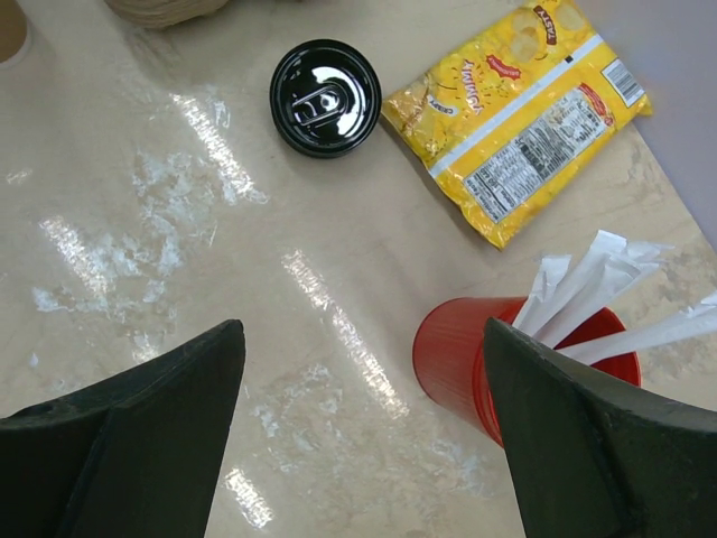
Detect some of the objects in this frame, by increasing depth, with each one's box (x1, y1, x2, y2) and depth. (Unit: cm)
1. red plastic cup: [412, 297, 641, 446], 32.0 cm
2. black can: [270, 39, 382, 158], 36.1 cm
3. yellow chip bag: [383, 0, 651, 249], 40.3 cm

